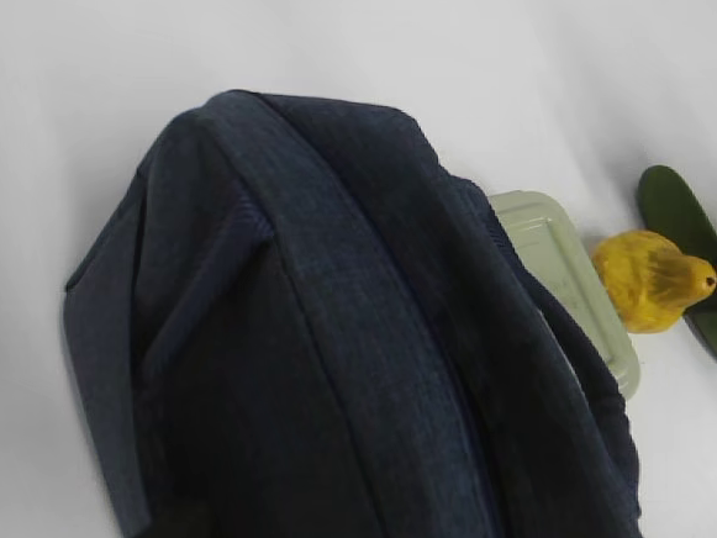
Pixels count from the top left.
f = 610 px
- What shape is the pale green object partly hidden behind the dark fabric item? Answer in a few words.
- Rectangular with rounded corners
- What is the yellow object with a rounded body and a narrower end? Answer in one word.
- Pear
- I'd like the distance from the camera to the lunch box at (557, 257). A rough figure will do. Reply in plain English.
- It's about 380 mm away.
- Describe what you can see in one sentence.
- A large dark blue fabric item, which looks like a bag, lies on a white surface, partly covering a pale green container, with a yellow pear-like item and a long dark green item to the right.
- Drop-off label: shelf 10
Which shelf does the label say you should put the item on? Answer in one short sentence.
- The label says shelf 10.
